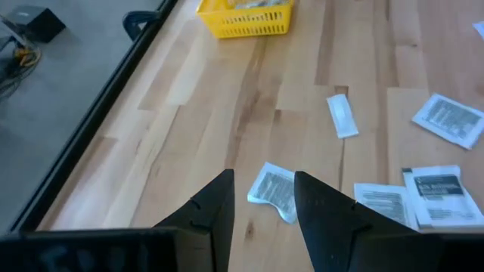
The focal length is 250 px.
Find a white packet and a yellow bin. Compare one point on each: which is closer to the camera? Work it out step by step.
White packet: at (271, 191), depth ≈ 26.3 cm
Yellow bin: at (231, 23), depth ≈ 38.6 cm
Depths: 26.3 < 38.6
Answer: white packet
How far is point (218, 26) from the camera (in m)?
0.397
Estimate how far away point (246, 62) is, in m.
0.381
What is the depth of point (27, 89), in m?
2.133
